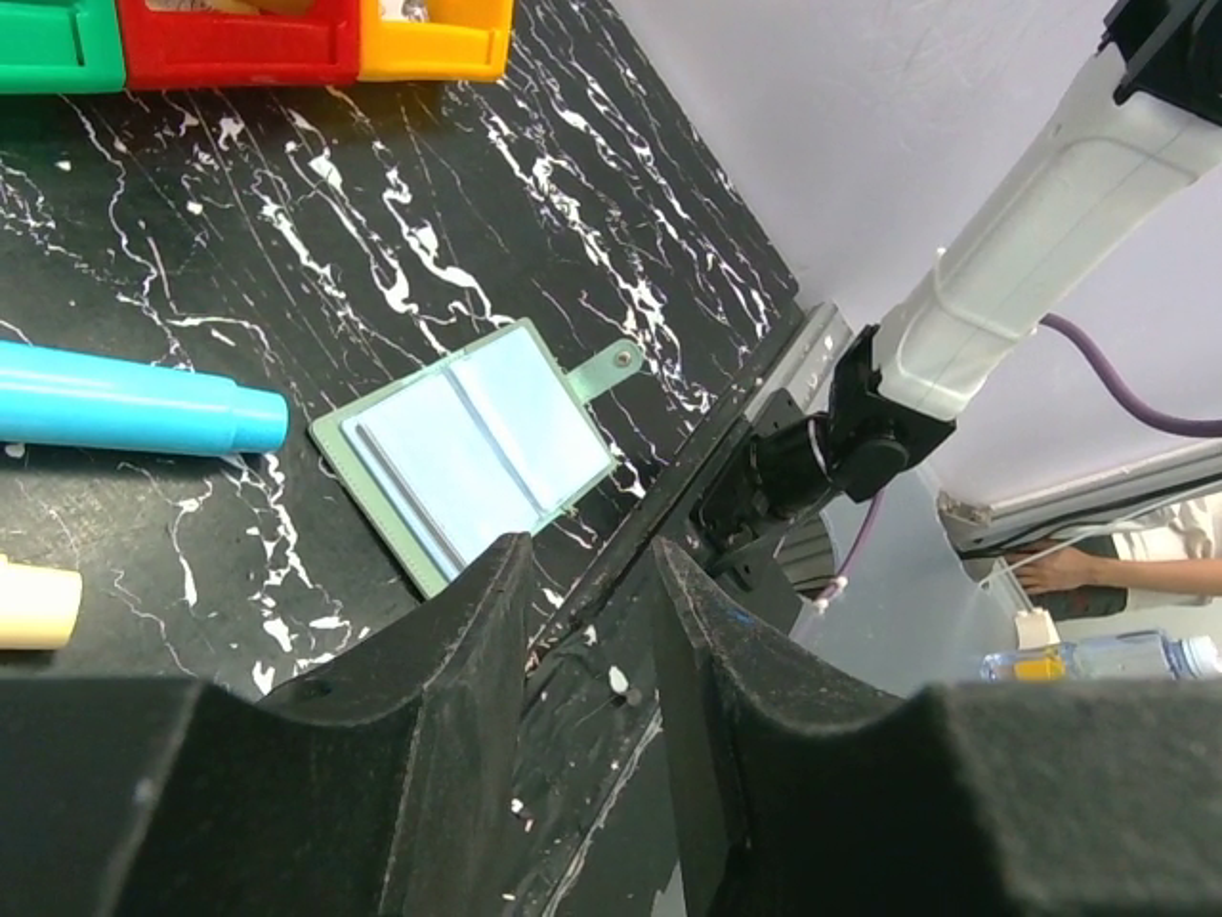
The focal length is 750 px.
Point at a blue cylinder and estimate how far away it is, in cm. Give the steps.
Location: (62, 396)
Endpoints: (139, 449), (145, 365)
Size in pixels = sqrt((145 - 139)**2 + (449 - 365)**2) = 84 px
Physical size ~ 3.0 cm
Depth = focal length * physical size / size in pixels = 750 * 3.0 / 84 = 26.8 cm
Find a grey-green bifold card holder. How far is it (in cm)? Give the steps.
Location: (472, 449)
Endpoints: (453, 356), (553, 518)
Size in pixels = sqrt((553 - 453)**2 + (518 - 356)**2) = 190 px
Physical size ~ 10.1 cm
Depth = focal length * physical size / size in pixels = 750 * 10.1 / 190 = 39.9 cm
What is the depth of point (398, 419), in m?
0.358
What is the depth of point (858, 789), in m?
0.045
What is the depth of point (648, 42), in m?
0.708
